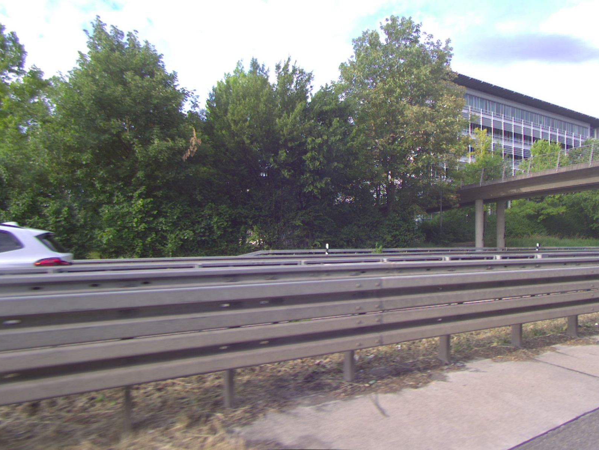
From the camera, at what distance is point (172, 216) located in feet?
59.9

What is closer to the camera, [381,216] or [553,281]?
[553,281]

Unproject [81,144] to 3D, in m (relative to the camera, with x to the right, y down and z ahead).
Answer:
(-9.68, -3.43, 16.72)

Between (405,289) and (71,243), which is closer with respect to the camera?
(405,289)

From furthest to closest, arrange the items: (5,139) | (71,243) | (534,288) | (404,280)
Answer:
(5,139), (71,243), (534,288), (404,280)

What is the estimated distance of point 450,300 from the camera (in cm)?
396

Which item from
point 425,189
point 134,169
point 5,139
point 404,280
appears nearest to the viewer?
point 404,280

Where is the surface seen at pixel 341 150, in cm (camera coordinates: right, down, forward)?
(232, -395, 2044)

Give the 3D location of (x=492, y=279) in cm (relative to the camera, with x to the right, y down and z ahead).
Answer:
(231, 63, 434)

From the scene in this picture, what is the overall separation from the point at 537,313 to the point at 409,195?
2215 cm

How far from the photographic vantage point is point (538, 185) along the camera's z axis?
24451mm

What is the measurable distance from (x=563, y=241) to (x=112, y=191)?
38.4m

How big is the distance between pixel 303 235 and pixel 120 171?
10.2 m

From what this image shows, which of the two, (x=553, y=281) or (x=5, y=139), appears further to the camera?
(x=5, y=139)

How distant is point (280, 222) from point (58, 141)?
11.8 m

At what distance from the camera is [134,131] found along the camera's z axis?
651 inches

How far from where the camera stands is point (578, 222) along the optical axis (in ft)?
154

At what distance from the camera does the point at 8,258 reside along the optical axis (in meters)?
5.36

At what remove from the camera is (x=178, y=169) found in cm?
1736

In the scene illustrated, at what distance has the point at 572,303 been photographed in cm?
496

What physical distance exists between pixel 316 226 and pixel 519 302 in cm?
1823

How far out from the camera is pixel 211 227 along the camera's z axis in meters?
19.3

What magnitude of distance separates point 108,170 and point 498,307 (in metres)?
17.0
